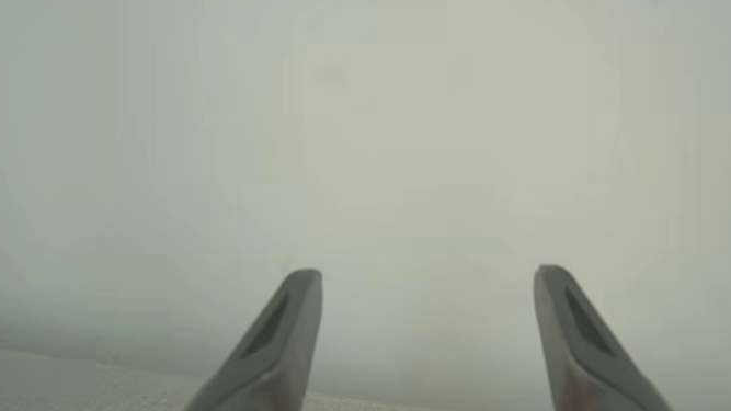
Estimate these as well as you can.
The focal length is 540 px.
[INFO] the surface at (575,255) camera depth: 36.9 cm
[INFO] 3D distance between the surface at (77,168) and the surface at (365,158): 22.4 cm
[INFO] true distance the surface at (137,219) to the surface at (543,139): 31.5 cm
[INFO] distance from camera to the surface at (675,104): 31.0 cm
